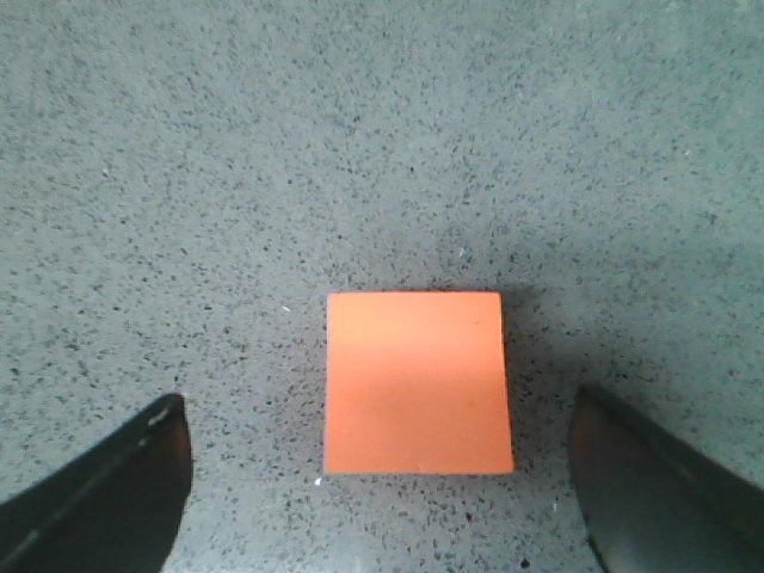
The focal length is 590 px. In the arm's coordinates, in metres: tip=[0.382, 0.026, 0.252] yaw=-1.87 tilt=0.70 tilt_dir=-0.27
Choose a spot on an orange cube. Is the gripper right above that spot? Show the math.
Orange cube: at (418, 382)
Where the gripper would land: (398, 453)
Offset right in the picture ≈ 0.008 m
Offset up in the picture ≈ 0.022 m
Picture right, in the arm's axes = (cos(yaw), sin(yaw)) = (cos(-1.87), sin(-1.87)) = (-0.295, -0.956)
Picture up, in the arm's axes = (-sin(yaw), cos(yaw)) = (0.956, -0.295)
Move = offset right * picture right + offset up * picture up = 0.008 * (-0.295, -0.956) + 0.022 * (0.956, -0.295) = (0.019, -0.014) m
Target = tip + move = (0.382, 0.026) + (0.019, -0.014) = (0.401, 0.012) m
Length of the move = sqrt(0.019^2 + (-0.014)^2) = 0.024 m
Lined up (within 0.02 m)? 0.024 >= 0.02, so no
